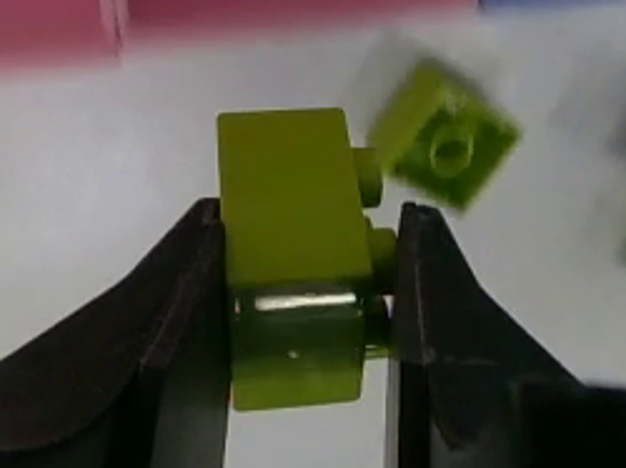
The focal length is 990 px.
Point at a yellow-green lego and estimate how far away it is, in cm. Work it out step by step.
Pixel: (439, 133)
Edges: (392, 101), (492, 176)
Apparent span = √((492 − 392)² + (176 − 101)²) = 125 px
Real span ≈ 3.7 cm
Distance = focal length × real span ÷ apparent span = 990 × 3.7 ÷ 125 = 29.3 cm
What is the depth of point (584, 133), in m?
0.321
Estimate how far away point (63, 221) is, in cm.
28.6
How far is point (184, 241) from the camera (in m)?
0.124
